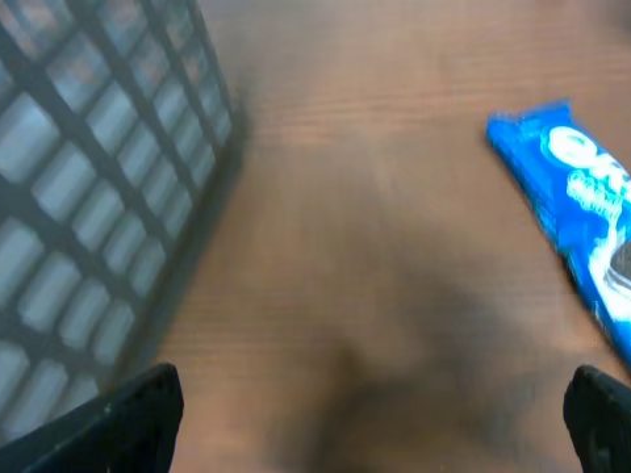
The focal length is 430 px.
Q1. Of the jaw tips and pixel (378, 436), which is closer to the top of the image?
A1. the jaw tips

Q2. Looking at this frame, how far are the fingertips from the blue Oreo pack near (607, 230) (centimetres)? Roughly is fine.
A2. 18 centimetres

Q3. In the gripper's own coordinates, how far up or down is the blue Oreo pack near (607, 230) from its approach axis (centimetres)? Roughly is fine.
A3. down 2 centimetres

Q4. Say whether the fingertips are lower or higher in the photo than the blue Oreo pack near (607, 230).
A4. lower

